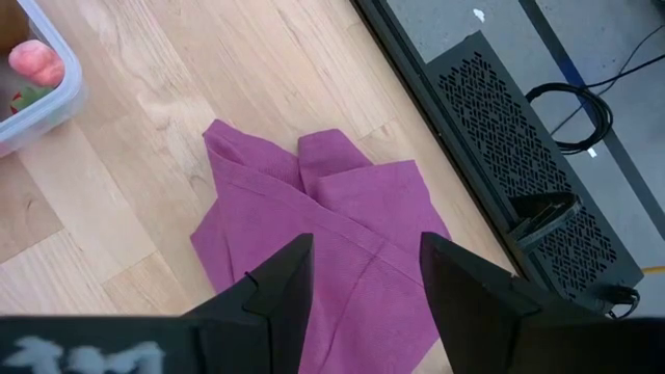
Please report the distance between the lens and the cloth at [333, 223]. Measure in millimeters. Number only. 250
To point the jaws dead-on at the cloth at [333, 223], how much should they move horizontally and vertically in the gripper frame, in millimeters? 12 left; 56 down
